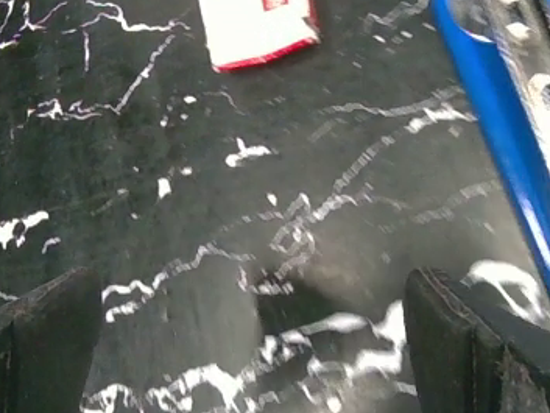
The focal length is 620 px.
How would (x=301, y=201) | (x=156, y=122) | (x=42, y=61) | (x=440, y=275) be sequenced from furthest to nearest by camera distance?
(x=42, y=61)
(x=156, y=122)
(x=301, y=201)
(x=440, y=275)

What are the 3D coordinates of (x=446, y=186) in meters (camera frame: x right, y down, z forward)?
(0.055, -0.007, 0.197)

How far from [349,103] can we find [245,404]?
0.109m

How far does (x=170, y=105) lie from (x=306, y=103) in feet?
0.175

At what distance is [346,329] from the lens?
0.662 ft

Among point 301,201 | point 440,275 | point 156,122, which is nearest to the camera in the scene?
point 440,275

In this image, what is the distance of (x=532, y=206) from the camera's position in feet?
0.593

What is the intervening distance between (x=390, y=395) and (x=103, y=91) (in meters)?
0.156

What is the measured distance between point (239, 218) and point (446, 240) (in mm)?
72

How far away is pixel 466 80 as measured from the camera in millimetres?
192

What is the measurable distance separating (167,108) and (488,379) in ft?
0.556

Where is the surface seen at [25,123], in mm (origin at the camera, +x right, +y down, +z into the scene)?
(-103, -34, 254)

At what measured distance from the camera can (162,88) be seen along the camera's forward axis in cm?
23.5

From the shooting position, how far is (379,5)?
21.1 centimetres

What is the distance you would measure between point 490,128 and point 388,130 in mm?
33

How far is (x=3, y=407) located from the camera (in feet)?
0.316

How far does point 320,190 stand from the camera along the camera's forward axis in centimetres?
21.0

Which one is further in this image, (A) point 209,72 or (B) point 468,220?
(A) point 209,72

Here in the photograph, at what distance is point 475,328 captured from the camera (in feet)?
0.332

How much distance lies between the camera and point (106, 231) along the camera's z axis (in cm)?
23.6

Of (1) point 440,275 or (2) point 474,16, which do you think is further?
(2) point 474,16

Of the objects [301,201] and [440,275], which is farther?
[301,201]

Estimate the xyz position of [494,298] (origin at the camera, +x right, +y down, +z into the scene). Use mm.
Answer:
(68, 28, 188)
